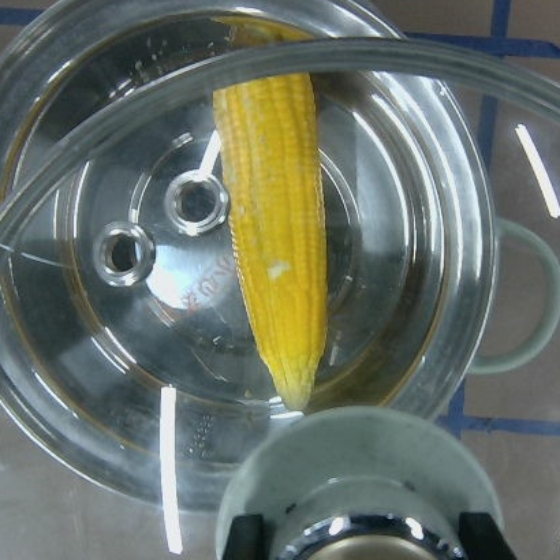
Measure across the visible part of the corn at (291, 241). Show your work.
Actual span ≈ 4.6 cm
Opposite edges: (234, 248), (325, 238)
Apparent span = √((325 - 234)² + (248 - 238)²) = 92 px
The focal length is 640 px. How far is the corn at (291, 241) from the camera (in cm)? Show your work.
Distance from the camera = focal length · actual span / apparent span = 640 · 4.6 / 92 = 32.0 cm
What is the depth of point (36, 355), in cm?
27.6
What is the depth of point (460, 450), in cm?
15.5
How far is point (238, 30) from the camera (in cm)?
27.2
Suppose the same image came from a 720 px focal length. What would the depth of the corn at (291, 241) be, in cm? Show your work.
Distance from the camera = focal length · actual span / apparent span = 720 · 4.6 / 92 = 36.0 cm
